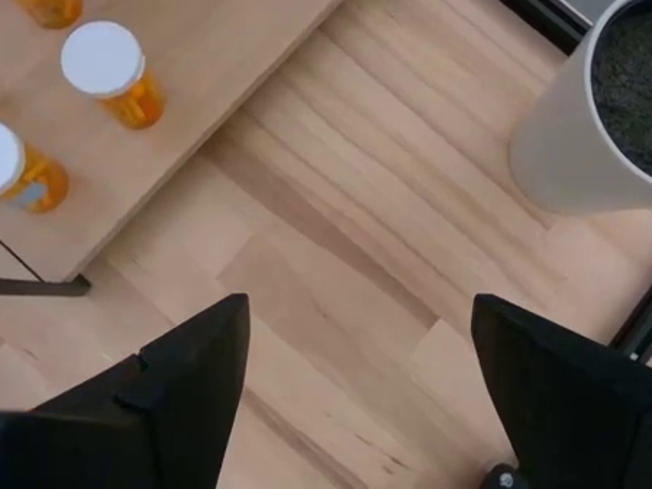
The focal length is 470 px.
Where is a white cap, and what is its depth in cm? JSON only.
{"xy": [102, 52], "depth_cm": 27.3}
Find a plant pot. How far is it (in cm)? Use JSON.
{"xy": [575, 174], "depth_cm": 30.2}
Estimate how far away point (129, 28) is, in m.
0.348
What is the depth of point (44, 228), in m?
0.323
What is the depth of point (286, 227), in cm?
37.6
